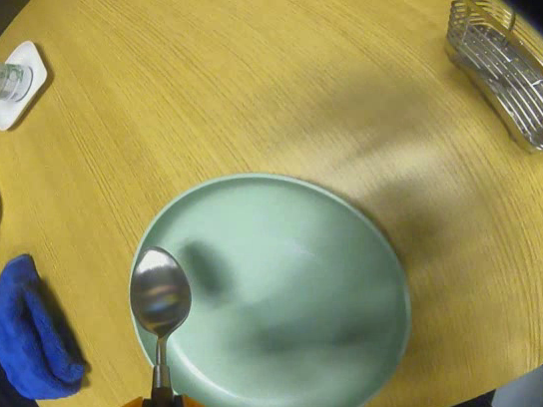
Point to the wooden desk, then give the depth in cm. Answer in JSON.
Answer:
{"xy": [276, 92], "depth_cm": 22.9}

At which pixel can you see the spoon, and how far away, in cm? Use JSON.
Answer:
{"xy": [160, 301], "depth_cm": 15.6}

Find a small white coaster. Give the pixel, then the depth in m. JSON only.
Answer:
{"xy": [9, 114], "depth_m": 0.334}

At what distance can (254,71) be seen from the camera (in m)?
0.235

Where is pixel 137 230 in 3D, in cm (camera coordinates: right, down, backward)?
(-11.7, 2.6, -26.9)

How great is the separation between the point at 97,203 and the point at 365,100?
0.258 m

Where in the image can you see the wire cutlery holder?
(521, 82)

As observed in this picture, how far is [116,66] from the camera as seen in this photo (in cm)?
28.1

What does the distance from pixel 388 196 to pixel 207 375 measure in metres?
0.213

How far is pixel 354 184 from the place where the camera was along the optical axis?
211 mm

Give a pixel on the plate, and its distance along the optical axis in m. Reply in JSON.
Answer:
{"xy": [316, 371], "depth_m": 0.204}

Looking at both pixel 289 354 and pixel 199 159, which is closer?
pixel 289 354

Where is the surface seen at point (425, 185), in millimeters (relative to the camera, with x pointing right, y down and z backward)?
(101, -19, -195)

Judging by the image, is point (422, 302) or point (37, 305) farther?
point (37, 305)

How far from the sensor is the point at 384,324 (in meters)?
0.186

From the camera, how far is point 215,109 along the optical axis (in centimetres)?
24.5

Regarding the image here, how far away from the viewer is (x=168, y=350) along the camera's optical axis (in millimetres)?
240

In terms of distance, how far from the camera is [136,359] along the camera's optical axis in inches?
10.83

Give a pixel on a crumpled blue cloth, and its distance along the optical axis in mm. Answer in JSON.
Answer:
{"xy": [29, 331], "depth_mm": 265}

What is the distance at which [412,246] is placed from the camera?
7.76 inches

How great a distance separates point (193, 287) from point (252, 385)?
0.104 m

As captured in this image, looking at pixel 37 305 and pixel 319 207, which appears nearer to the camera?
pixel 319 207

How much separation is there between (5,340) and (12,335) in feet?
0.086
